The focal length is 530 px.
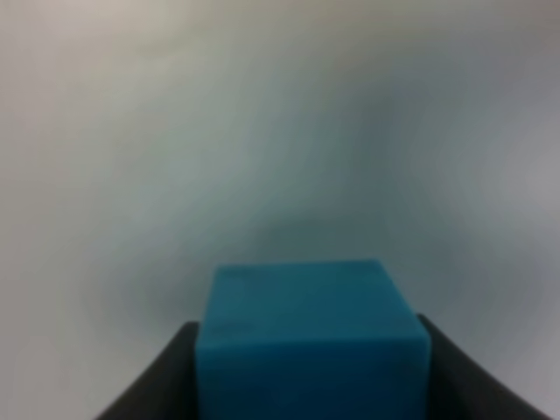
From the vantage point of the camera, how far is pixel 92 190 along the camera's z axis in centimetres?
17.3

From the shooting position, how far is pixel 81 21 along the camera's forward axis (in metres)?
0.158

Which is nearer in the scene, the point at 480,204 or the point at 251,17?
the point at 251,17

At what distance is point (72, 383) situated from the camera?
193 mm

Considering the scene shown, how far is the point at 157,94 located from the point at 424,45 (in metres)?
0.088

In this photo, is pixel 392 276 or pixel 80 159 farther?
pixel 392 276

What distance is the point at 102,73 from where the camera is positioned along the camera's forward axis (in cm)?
16.3

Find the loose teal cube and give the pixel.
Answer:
[311,336]

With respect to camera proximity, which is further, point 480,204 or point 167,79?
point 480,204

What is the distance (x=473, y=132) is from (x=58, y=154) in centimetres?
13.9

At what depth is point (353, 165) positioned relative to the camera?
0.598ft

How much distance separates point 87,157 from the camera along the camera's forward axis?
17.0 centimetres

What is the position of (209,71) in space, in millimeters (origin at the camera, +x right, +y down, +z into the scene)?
(-22, -45, 167)

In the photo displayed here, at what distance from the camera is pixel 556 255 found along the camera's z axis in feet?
0.668

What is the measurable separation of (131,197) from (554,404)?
193mm

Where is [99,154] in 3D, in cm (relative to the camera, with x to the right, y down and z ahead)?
(-5.7, -1.9, 17.0)

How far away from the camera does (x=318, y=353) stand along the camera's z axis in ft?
0.323

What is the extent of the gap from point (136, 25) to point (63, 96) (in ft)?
0.103
